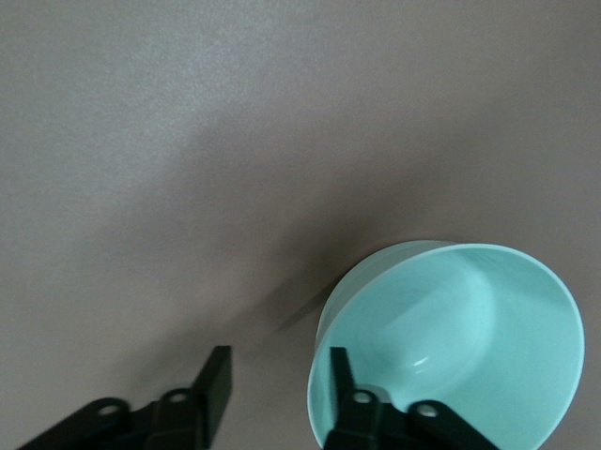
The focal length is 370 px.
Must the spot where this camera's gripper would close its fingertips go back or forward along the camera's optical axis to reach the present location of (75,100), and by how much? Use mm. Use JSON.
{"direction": "back", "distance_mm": 25}

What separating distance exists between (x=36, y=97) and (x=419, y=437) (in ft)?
0.579

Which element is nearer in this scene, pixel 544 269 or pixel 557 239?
pixel 544 269

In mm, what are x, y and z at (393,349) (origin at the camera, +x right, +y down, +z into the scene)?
(48, 64, 192)

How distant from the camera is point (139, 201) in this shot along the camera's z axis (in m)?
0.153

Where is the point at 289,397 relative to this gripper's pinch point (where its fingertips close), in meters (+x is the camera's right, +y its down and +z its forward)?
(0.003, 0.027, 0.026)

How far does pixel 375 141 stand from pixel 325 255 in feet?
0.186

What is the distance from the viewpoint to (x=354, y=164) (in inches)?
6.35

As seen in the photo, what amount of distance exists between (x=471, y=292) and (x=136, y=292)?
6.46 inches

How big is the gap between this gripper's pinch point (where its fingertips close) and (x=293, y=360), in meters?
0.022

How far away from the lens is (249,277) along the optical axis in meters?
0.169

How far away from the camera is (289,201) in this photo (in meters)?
0.162

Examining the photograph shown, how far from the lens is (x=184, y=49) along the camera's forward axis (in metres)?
0.139

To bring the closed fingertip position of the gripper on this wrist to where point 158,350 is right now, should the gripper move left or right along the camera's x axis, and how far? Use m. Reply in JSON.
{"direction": "left", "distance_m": 0.059}

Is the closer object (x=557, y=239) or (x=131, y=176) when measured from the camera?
(x=131, y=176)

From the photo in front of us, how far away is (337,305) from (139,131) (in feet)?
0.355

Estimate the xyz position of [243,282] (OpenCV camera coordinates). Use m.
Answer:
(-0.028, 0.025, 0.170)

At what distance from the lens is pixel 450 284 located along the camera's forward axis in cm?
18.5

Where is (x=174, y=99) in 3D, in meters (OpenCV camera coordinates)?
(-0.051, -0.051, 0.144)

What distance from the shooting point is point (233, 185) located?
0.157 m

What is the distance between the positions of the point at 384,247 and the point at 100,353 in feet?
0.469

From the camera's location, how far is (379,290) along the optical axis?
18.2 cm

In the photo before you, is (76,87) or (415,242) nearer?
(76,87)

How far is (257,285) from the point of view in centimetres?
17.1
